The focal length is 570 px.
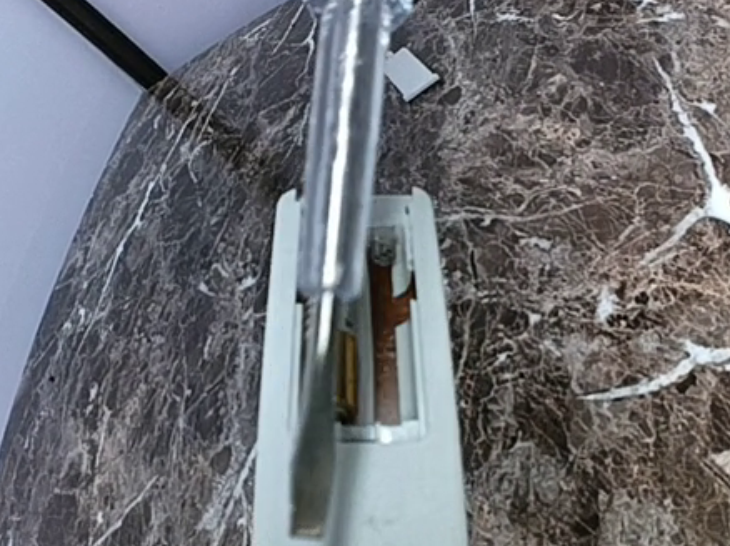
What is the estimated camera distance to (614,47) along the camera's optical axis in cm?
28.1

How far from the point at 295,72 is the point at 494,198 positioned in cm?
26.8

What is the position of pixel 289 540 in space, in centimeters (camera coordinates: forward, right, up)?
(8.3, -1.2, -4.2)

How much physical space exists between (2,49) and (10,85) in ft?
0.177

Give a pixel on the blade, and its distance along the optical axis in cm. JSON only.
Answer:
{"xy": [315, 463], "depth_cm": 9.0}

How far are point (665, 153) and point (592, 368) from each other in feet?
0.351

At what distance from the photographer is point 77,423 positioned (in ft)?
1.280

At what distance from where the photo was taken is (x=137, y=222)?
0.501 m

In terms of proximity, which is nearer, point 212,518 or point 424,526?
point 424,526

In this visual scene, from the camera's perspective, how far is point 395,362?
0.104m

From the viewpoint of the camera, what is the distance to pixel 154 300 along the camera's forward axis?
409 millimetres

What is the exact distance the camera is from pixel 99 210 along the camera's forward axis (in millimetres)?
581

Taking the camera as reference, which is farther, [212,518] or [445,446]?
[212,518]

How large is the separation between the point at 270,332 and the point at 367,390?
0.022 meters

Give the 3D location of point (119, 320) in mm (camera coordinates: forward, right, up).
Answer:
(427, -196, -36)

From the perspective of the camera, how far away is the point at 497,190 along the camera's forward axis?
0.910 feet

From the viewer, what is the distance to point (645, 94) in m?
0.254

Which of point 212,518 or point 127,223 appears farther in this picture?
point 127,223
